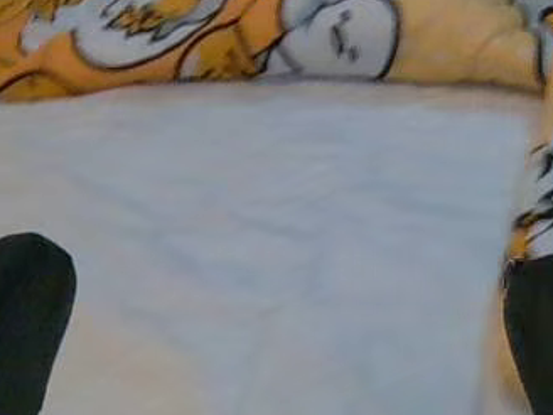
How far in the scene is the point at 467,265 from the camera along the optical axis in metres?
0.391

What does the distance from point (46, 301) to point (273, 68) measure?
1.719ft

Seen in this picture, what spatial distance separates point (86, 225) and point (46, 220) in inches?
1.57

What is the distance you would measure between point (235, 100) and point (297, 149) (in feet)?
0.342

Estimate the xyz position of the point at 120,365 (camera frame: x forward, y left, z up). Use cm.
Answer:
(38.9, 8.9, -9.1)

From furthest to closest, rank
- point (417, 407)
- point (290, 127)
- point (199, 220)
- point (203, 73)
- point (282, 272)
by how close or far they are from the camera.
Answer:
point (203, 73)
point (290, 127)
point (199, 220)
point (282, 272)
point (417, 407)

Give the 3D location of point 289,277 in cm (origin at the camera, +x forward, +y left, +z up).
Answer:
(41.7, -0.8, -4.3)

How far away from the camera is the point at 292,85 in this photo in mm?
595

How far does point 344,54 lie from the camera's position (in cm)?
55.8

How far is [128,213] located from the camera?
502mm

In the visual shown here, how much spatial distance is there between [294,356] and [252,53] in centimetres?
31.2

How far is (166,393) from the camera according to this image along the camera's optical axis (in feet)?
1.206

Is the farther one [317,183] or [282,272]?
[317,183]

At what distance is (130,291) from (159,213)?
0.078 meters

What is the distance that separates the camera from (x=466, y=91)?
0.519 m

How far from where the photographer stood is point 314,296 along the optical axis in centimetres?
40.2

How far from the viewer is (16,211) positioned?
0.536 m

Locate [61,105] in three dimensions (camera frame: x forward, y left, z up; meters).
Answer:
(0.667, 0.210, 0.099)

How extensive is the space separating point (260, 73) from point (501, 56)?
0.673 feet

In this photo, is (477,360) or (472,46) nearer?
(477,360)

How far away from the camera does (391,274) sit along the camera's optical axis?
401 millimetres

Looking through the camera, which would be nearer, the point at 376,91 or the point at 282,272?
the point at 282,272

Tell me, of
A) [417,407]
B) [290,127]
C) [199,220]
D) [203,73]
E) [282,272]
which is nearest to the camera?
[417,407]
